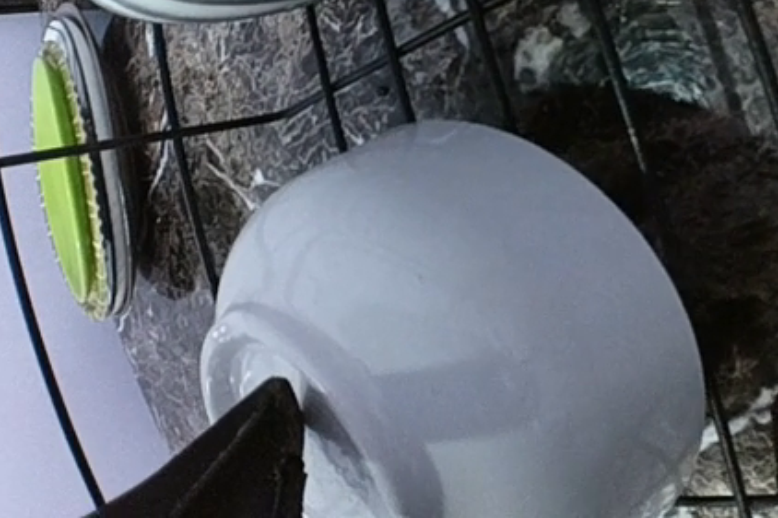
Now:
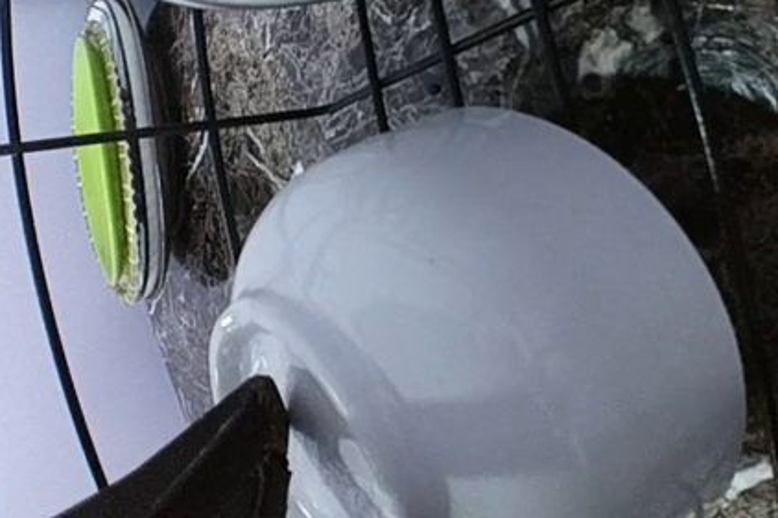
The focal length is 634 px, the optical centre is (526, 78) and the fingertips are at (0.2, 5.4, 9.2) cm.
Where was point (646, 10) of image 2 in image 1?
[574, 7]
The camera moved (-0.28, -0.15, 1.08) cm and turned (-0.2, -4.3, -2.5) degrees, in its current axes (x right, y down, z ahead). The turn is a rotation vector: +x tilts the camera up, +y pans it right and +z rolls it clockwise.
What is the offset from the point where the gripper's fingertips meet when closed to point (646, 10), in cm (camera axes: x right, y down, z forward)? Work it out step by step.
Match in image 1: (574, 7)
Lens distortion: small
With the camera's turn undone = (574, 7) rotated by (0.2, 4.3, 2.5) degrees = (625, 7)
Shift in x = 625 − 646 = -21 px
Pixels from centre = 625 − 526 = 99 px
Depth = (focal length × move right − pixels from centre × move ahead) ÷ shift = (634 × (-0.28) − 99 × 1.08) ÷ (-21) = (-177.52 − 106.92) ÷ (-21) = -284.44 ÷ (-21) = 13.5 cm
Right of the camera = (x − centre x) × depth ÷ focal length = (646 − 526) × 13.5 ÷ 634 = 2.6 cm
Down from the camera = (y − centre y) × depth ÷ focal length = (10 − 78) × 13.5 ÷ 634 = -1.4 cm
Offset = (right, down, depth) − fingertips = (2.6, -1.4, 13.5) − (0.2, 5.4, 9.2) = (2.4, -6.8, 4.3) cm
Would closing now pinch that exact spot? no
